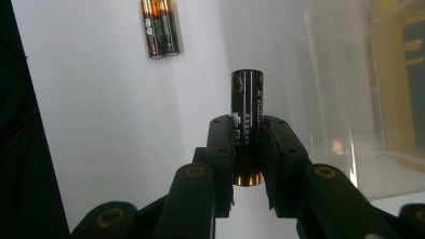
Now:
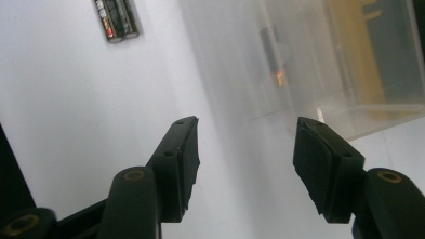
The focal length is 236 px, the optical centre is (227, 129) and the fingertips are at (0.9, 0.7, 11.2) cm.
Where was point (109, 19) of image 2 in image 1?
[154, 37]
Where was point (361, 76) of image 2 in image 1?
[395, 122]
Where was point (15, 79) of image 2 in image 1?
[62, 82]
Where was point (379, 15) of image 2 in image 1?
[421, 62]
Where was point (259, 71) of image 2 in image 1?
[292, 101]
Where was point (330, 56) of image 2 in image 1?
[365, 96]
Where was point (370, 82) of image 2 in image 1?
[403, 130]
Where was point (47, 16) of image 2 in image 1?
[97, 28]
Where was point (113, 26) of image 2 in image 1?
[156, 44]
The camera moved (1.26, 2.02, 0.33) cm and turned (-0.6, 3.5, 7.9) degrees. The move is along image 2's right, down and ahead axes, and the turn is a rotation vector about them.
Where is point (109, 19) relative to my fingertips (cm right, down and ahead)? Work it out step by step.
Match in image 1: (154, 37)
Lens distortion: small
Corrected for the turn = (154, 37) rotated by (0.6, -3.5, -7.9) degrees = (125, 44)
Shift in y = 44 − 19 = 25 px
Pixels from centre = 44 − 129 = -85 px
Depth = (focal length × move down − pixels from centre × move ahead) / shift = (236 × 2.02 − (-85) × 0.33) / 25 = (476.72 − (-28.05)) / 25 = 504.77 / 25 = 20.2 cm
Right of the camera = (x − centre x) × depth / focal length = (109 − 227) × 20.2 / 236 = -10.1 cm
Down from the camera = (y − centre y) × depth / focal length = (19 − 129) × 20.2 / 236 = -9.4 cm
Offset = (right, down, depth) − fingertips = (-10.1, -9.4, 20.2) − (0.9, 0.7, 11.2) = (-11.0, -10.1, 9.0) cm
Would closing now pinch that exact spot? no
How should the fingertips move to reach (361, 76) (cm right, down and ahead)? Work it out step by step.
Match in image 1: (395, 122)
Lens distortion: small
Corrected for the turn = (395, 122) rotated by (0.6, -3.5, -7.9) degrees = (372, 99)
Shift in y = 99 − 76 = 23 px
Pixels from centre = 99 − 129 = -30 px
Depth = (focal length × move down − pixels from centre × move ahead) / shift = (236 × 2.02 − (-30) × 0.33) / 23 = (476.72 − (-9.9)) / 23 = 486.62 / 23 = 21.2 cm
Right of the camera ≈ 12.2 cm
Down from the camera ≈ -4.8 cm
Offset = (right, down, depth) − fingertips = (12.2, -4.8, 21.2) − (0.9, 0.7, 11.2) = (11.3, -5.5, 10.0) cm
Would closing now pinch that exact spot? no
